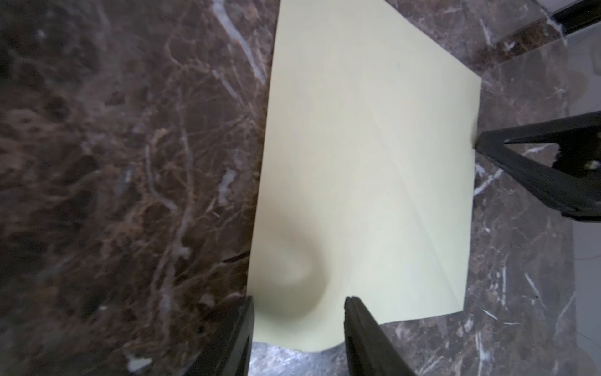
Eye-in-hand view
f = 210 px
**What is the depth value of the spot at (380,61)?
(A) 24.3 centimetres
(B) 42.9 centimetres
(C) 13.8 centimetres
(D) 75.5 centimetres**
(C)

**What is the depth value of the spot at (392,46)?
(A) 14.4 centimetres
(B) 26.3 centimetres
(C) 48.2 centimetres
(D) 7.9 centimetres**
(A)

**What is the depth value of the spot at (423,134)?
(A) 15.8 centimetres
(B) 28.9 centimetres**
(A)

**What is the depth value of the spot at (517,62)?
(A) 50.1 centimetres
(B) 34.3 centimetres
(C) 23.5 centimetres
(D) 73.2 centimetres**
(C)

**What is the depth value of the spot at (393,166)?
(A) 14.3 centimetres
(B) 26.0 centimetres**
(A)

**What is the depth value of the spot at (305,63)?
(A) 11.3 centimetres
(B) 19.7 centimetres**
(A)

